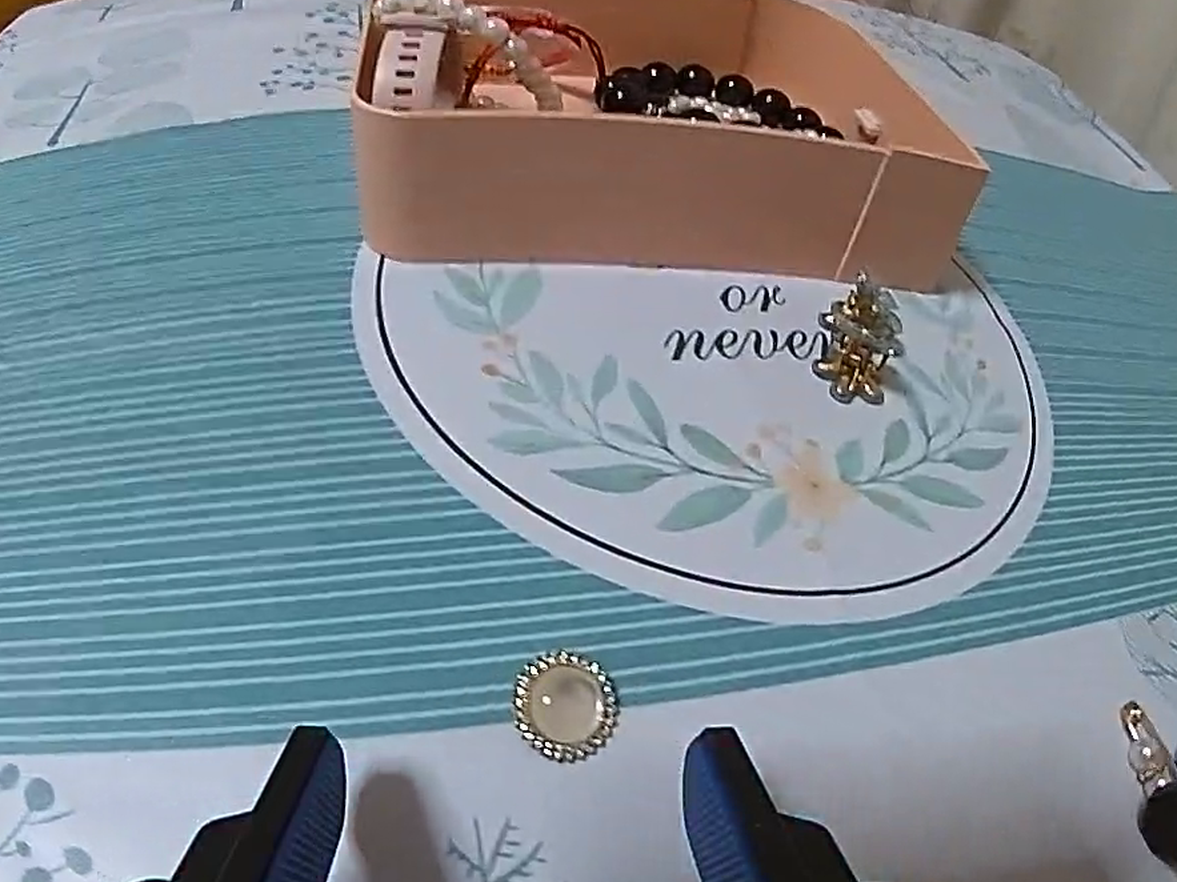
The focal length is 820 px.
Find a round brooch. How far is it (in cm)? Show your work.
Position in the image: (563, 694)
Edges: (524, 666), (603, 744)
Size in pixels = sqrt((603 - 524)^2 + (744 - 666)^2) = 111 px
Real size ≈ 2.0 cm
Distance = focal length * real size / size in pixels = 820 * 2.0 / 111 = 14.8 cm
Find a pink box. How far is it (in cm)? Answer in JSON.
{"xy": [452, 183], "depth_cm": 19.4}
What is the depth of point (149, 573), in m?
0.16
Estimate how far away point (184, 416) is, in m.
0.18
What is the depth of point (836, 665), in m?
0.15
